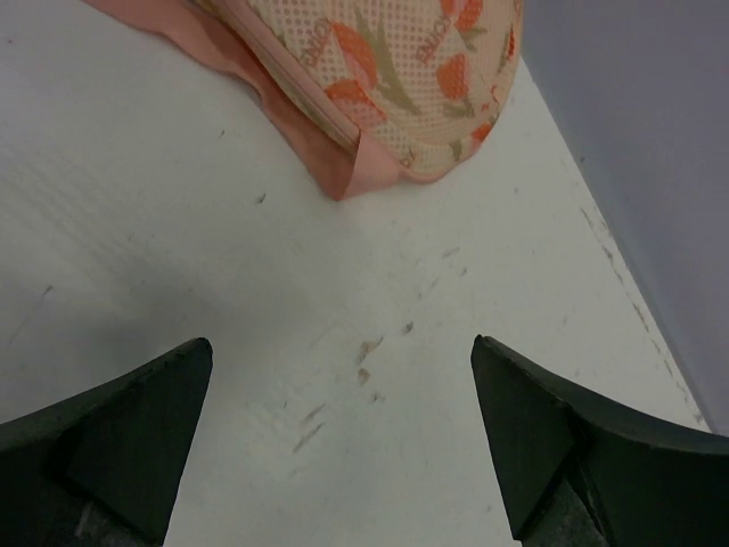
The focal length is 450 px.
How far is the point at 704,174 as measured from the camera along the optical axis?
317mm

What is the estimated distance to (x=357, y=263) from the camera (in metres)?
0.232

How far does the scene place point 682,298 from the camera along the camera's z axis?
0.398 metres

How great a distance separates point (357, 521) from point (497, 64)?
24.6 cm

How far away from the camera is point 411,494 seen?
24.5 centimetres

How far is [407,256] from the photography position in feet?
0.821

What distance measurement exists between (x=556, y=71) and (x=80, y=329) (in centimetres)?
34.4

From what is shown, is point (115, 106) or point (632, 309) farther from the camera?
point (632, 309)

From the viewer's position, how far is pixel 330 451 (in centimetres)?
21.9

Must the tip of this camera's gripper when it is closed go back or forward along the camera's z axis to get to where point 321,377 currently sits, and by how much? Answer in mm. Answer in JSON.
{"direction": "forward", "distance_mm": 70}

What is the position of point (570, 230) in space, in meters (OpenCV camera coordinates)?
(0.151, -0.035, 0.336)

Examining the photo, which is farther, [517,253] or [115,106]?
[517,253]

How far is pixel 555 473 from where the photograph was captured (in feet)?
0.292

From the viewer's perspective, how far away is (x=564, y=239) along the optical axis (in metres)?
0.331

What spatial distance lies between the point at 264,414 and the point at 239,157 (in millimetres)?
117

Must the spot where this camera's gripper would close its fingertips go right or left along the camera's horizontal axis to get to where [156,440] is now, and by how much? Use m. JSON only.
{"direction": "left", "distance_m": 0.044}

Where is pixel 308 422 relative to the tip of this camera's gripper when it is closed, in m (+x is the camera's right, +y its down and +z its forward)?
(-0.023, 0.045, 0.065)

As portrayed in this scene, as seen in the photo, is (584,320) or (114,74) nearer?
(114,74)

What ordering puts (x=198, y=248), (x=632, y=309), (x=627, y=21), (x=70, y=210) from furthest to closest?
(x=632, y=309), (x=627, y=21), (x=198, y=248), (x=70, y=210)

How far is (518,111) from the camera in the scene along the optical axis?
310mm

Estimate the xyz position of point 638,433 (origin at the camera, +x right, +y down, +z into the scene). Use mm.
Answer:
(46, 27, 76)

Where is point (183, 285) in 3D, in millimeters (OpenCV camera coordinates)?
(-78, 3, 185)

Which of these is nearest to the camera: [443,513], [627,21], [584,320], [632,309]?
[443,513]

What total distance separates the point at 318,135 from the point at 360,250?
0.061 m

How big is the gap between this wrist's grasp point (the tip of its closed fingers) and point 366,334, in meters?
0.085

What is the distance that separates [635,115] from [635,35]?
0.181ft

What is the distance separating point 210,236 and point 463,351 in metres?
0.161
